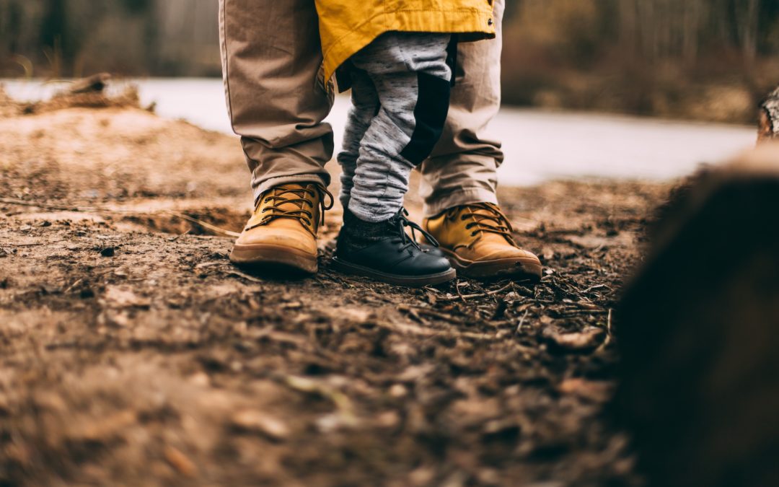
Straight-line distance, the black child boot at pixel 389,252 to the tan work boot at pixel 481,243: 147 mm.
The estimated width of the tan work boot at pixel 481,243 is 101 mm.
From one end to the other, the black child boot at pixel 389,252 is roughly 153 mm.
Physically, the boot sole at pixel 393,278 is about 152 mm in length.
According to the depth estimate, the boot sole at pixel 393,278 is 1000 mm from the camera.
